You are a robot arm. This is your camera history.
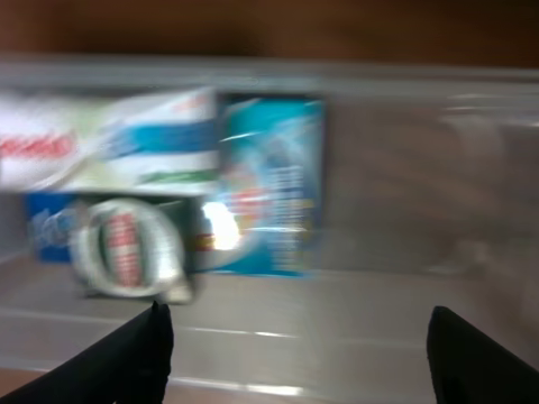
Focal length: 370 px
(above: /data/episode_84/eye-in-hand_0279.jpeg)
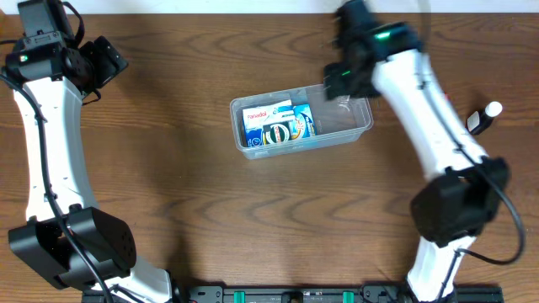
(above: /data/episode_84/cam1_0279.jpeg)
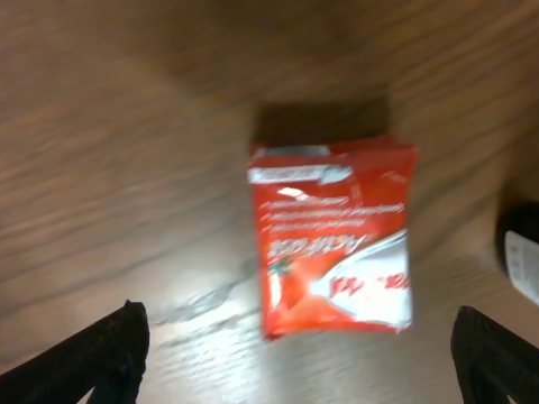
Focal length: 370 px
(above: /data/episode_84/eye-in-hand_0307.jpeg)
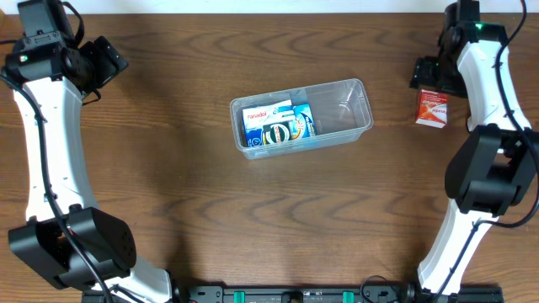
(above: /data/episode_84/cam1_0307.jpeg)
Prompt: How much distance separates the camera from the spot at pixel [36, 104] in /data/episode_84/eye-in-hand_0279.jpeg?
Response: The camera is 181mm from the spot at pixel [36, 104] in /data/episode_84/eye-in-hand_0279.jpeg.

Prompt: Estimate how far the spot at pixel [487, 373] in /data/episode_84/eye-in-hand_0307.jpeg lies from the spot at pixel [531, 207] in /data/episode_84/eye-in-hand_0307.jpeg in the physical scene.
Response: approx 136mm

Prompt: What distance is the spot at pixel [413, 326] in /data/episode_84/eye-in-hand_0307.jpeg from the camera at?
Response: Maybe 201mm.

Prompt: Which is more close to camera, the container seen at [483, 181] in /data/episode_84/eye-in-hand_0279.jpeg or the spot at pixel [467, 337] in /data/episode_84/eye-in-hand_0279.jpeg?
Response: Pretty sure it's the spot at pixel [467, 337] in /data/episode_84/eye-in-hand_0279.jpeg.

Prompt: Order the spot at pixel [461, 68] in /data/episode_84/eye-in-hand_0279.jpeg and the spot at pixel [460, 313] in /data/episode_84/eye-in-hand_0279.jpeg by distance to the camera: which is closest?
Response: the spot at pixel [461, 68] in /data/episode_84/eye-in-hand_0279.jpeg

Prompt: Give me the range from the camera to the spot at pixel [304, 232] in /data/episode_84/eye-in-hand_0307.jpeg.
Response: The depth is 153mm.

